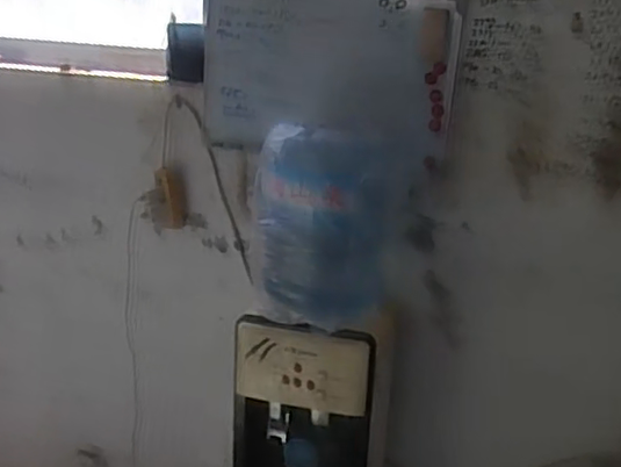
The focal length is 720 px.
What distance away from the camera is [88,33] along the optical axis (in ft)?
6.893

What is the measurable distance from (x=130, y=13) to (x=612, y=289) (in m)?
1.484

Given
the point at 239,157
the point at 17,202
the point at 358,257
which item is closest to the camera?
the point at 358,257

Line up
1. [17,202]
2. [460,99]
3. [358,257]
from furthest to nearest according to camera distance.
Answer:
[17,202], [460,99], [358,257]

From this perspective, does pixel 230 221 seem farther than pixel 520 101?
Yes

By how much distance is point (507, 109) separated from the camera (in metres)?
1.593

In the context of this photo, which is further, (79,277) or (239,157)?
(79,277)

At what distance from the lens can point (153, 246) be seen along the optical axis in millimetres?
1891

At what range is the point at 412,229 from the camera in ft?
5.593

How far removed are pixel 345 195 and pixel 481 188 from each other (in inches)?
15.09

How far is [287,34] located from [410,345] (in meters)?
0.815

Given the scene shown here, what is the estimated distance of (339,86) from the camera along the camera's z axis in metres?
1.696

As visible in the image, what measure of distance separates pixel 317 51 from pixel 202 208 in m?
0.505

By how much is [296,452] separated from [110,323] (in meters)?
0.707

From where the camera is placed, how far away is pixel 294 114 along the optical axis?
173.3 centimetres

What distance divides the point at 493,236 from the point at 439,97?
13.58 inches

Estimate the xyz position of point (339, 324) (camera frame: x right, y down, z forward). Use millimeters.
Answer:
(60, 188, 1478)

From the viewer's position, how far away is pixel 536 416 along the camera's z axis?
1.697 metres

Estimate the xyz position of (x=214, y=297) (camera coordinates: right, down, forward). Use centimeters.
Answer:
(-25.6, 17.1, 191.6)

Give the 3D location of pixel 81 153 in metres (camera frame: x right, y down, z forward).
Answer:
(-0.622, -0.216, 1.983)

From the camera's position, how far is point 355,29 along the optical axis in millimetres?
1657

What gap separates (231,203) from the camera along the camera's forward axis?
186.6cm

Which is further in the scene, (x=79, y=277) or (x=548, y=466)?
(x=79, y=277)
